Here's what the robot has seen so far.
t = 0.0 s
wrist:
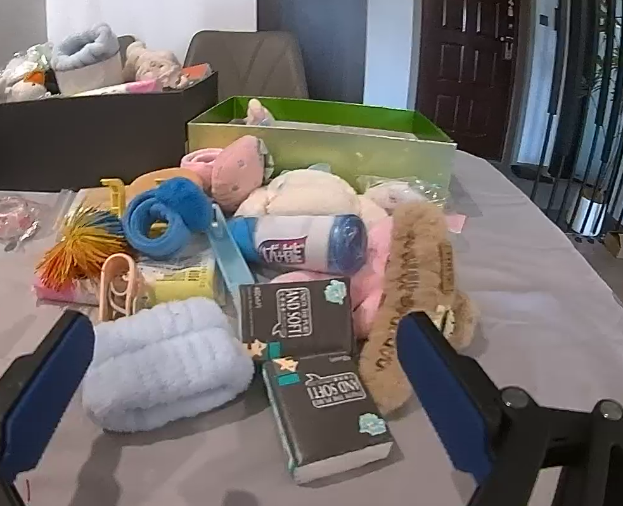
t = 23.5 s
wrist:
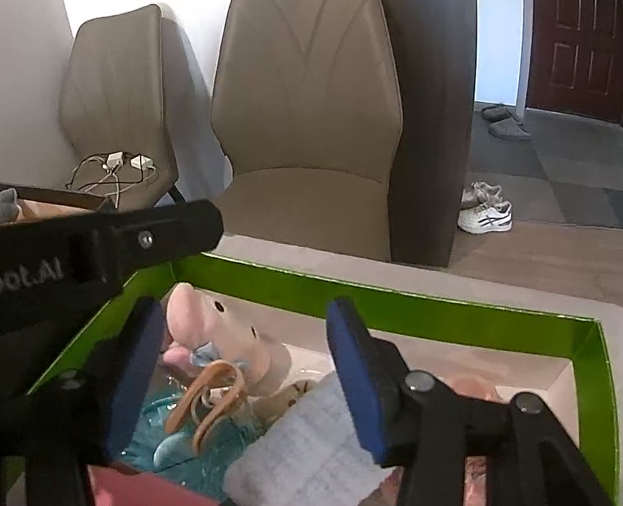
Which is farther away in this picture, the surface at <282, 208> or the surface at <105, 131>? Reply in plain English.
Of the surface at <282, 208> and the surface at <105, 131>, the camera is farther from the surface at <105, 131>.
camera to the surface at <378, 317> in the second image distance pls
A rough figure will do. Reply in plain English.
Along the camera's viewing axis, the surface at <378, 317> in the second image is 21 centimetres out.
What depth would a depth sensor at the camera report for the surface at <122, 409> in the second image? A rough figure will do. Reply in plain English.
The estimated depth of the surface at <122, 409> in the second image from the camera is 7 centimetres.
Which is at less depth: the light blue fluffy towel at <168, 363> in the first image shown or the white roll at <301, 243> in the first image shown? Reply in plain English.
Of the white roll at <301, 243> in the first image shown and the light blue fluffy towel at <168, 363> in the first image shown, the one nearer the lens is the light blue fluffy towel.
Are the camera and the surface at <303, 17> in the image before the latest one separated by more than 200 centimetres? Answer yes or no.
no
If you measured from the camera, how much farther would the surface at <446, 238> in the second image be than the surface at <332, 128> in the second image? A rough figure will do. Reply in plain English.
With the surface at <332, 128> in the second image set to zero depth, the surface at <446, 238> in the second image sits at 32 centimetres.
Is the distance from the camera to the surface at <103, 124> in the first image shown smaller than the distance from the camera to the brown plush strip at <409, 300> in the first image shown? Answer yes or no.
no
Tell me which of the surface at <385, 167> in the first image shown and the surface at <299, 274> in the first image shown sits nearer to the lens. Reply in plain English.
Between the surface at <385, 167> in the first image shown and the surface at <299, 274> in the first image shown, the one more in the foreground is the surface at <299, 274> in the first image shown.
